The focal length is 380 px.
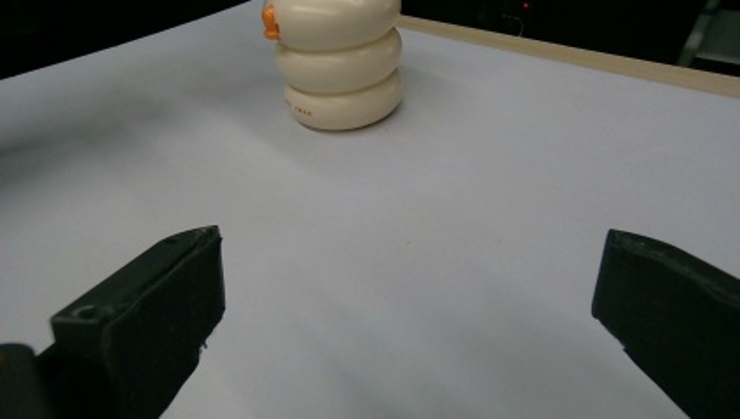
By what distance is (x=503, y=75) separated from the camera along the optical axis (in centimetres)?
36.1

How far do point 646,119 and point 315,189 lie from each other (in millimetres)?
257

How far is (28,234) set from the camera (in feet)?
0.84

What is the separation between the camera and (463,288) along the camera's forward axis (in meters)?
0.19

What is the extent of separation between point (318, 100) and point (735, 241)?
269mm

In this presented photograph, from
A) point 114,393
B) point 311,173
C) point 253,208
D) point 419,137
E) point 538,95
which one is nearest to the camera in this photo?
point 114,393

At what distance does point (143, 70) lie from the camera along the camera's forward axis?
1.503ft

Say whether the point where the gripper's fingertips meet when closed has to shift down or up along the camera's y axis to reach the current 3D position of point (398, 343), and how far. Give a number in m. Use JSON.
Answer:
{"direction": "down", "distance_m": 0.055}

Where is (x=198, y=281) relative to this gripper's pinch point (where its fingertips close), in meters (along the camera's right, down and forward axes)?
(-0.043, 0.008, -0.038)

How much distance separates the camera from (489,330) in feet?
0.57

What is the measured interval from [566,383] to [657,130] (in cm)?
22.1

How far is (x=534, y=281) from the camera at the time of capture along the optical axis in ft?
0.63

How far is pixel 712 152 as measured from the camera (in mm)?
252

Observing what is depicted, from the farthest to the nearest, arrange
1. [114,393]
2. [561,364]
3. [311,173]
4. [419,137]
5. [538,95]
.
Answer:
[538,95] → [419,137] → [311,173] → [561,364] → [114,393]

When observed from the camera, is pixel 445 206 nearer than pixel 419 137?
Yes

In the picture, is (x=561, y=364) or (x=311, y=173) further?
(x=311, y=173)

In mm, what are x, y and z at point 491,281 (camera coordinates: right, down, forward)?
(62, 37, 195)

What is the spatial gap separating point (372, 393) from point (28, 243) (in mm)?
250

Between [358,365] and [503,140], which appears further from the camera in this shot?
[503,140]

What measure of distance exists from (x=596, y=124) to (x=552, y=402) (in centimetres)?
22.3

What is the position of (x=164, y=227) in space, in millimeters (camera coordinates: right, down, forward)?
(-135, 12, 249)

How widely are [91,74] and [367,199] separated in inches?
17.03

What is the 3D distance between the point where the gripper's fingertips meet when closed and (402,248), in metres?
0.11

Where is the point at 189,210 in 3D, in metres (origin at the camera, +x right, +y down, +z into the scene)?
(-0.123, 0.001, 0.259)

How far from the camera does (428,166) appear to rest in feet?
0.89

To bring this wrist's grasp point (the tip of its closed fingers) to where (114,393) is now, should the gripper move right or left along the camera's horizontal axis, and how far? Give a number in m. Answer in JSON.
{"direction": "left", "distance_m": 0.046}

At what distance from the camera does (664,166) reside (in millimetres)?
247
